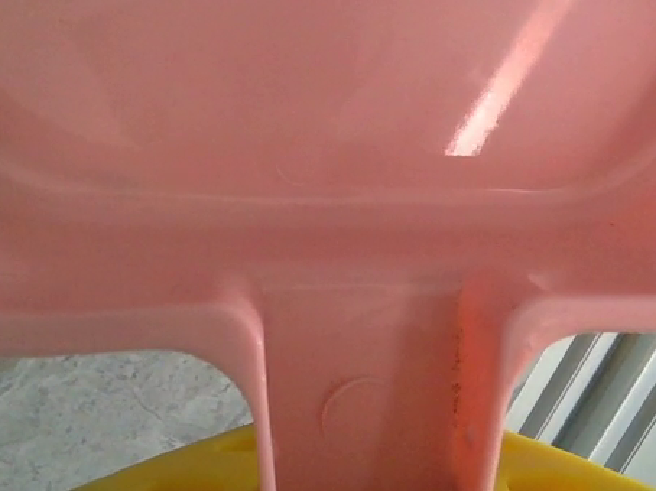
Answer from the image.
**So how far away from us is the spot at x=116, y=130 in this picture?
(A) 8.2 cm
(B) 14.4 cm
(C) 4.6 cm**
A

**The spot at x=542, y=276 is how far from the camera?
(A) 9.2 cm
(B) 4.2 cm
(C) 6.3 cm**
C

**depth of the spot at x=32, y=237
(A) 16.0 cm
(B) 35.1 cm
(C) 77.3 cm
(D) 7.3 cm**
D

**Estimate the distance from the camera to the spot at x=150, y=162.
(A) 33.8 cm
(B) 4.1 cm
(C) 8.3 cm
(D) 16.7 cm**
C

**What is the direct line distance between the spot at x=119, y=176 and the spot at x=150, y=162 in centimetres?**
0.5 cm

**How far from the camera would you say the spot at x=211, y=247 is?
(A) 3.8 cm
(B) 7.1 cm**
B

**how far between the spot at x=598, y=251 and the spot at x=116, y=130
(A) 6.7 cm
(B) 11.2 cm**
A

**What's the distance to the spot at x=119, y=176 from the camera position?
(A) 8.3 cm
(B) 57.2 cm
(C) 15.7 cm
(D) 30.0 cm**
A

